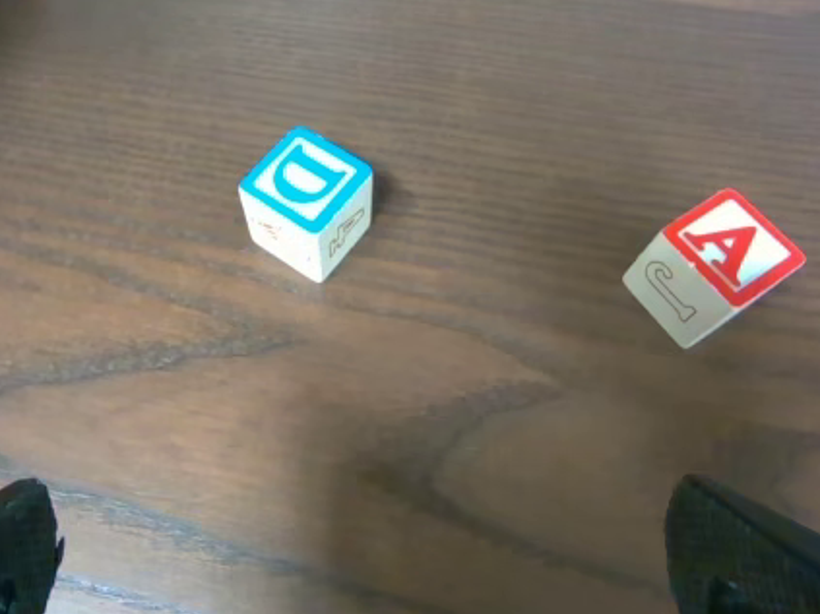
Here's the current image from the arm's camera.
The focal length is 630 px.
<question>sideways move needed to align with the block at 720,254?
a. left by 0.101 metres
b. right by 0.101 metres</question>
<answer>b</answer>
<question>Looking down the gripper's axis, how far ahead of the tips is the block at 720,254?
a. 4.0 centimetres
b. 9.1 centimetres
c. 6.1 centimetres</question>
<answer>b</answer>
